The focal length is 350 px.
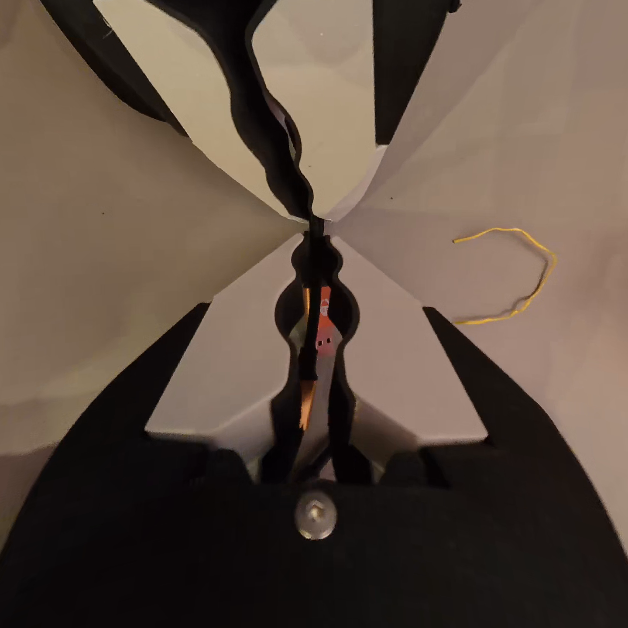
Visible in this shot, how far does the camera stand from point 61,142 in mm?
146

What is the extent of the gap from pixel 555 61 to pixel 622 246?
87 mm

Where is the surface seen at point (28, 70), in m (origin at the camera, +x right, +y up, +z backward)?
(-0.125, 0.108, -0.142)

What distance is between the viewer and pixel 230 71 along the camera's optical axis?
77 mm

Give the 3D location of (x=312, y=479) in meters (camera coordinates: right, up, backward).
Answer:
(-0.001, -0.069, -0.160)

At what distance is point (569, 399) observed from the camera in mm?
160

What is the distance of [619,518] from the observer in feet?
0.542

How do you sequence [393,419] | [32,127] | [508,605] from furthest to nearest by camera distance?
[32,127] → [393,419] → [508,605]

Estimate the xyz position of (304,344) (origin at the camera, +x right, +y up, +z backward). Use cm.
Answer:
(-0.4, -1.1, -15.4)

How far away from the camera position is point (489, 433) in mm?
68

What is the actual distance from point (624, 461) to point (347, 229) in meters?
0.158

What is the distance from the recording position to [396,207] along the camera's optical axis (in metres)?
0.150

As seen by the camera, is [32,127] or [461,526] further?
[32,127]

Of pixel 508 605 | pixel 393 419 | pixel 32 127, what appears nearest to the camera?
pixel 508 605

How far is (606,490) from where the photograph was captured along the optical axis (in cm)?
16.4

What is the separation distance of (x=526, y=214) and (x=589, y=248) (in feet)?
0.104

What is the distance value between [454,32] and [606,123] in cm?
7.9

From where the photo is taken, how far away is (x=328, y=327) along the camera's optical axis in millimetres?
155

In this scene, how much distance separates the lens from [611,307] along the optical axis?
155 mm

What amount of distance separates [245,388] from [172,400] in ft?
0.047

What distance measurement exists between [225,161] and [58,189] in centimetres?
9.2
